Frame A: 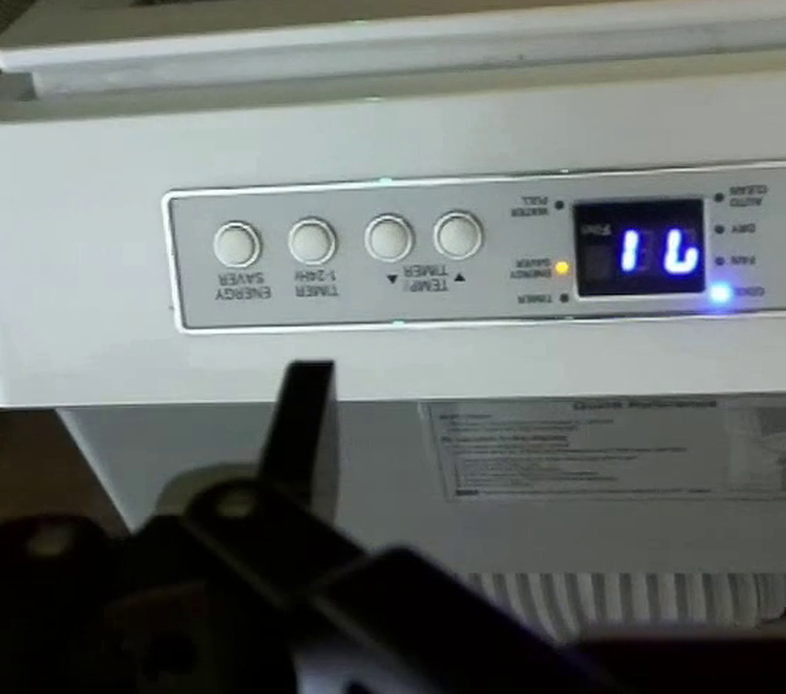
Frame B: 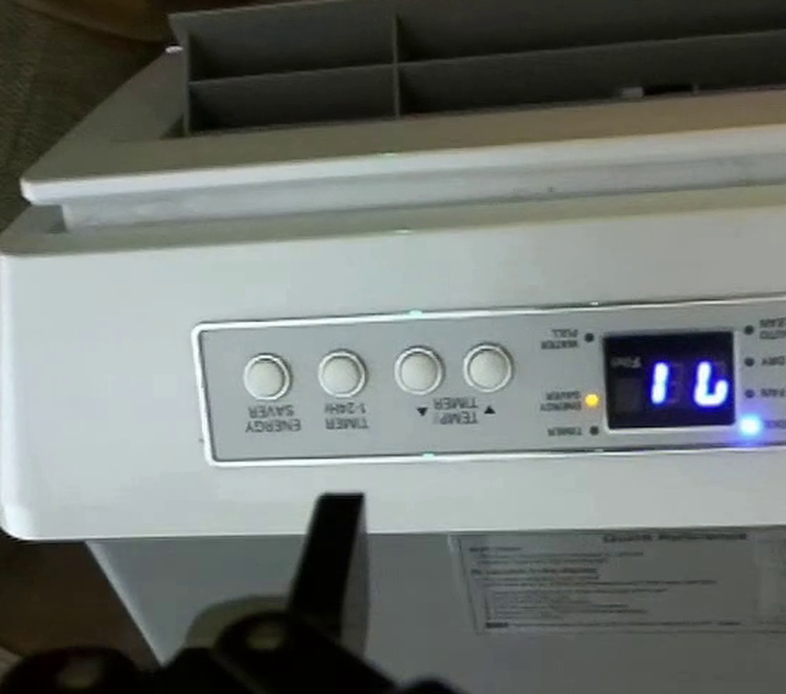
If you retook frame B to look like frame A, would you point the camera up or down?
down
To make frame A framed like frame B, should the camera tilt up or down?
up
